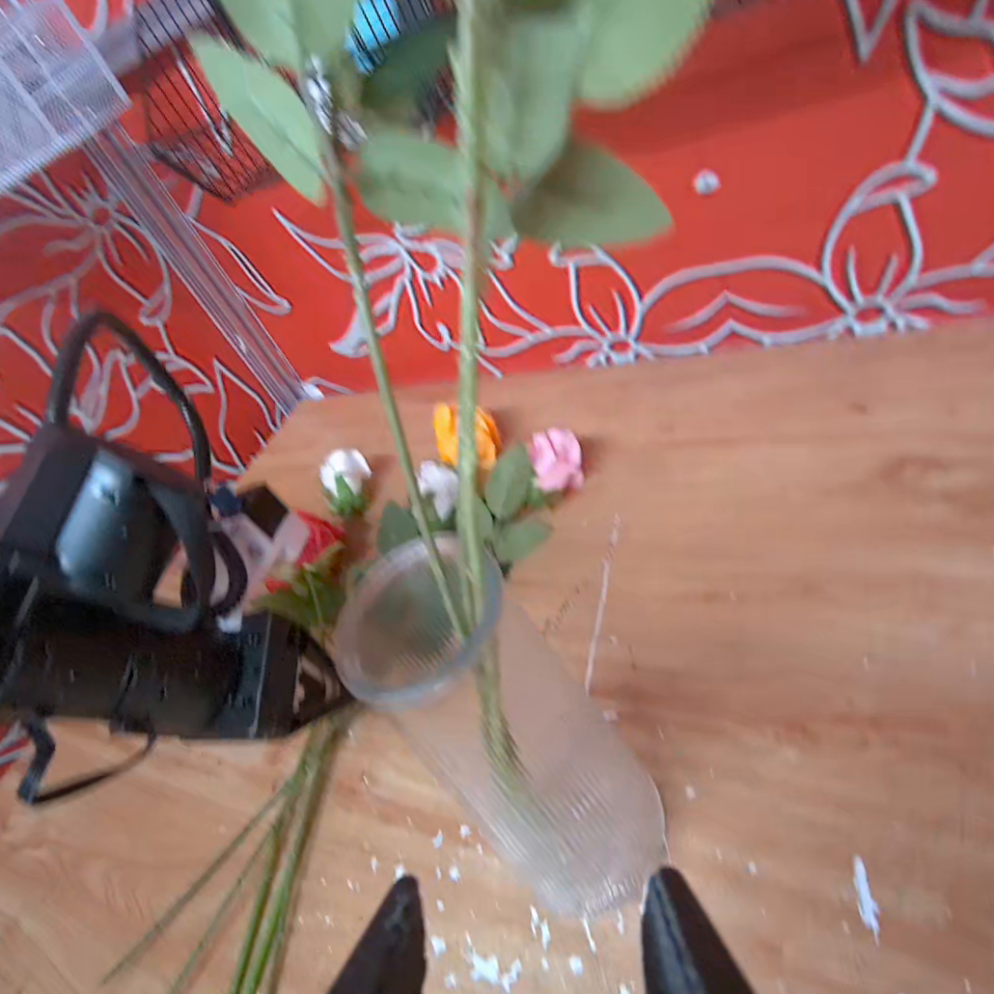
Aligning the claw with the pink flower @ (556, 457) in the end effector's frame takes 21 millimeters to the right and 99 millimeters down.
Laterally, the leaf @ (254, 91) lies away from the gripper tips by 82 millimeters to the left.
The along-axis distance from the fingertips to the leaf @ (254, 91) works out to 169 millimeters.
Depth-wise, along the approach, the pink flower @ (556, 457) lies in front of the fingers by 433 millimeters.
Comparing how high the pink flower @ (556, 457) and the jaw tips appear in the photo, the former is higher.
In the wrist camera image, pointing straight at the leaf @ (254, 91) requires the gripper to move up.
